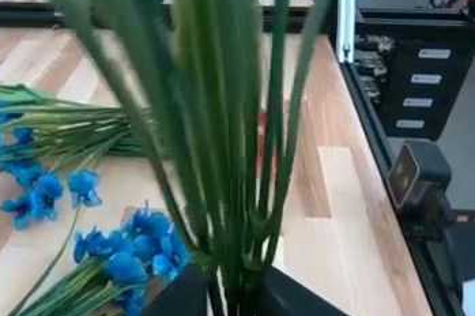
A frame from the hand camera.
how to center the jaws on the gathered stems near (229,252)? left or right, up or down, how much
1mm to the left / 14mm up
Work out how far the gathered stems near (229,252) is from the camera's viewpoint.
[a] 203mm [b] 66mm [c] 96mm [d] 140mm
[c]
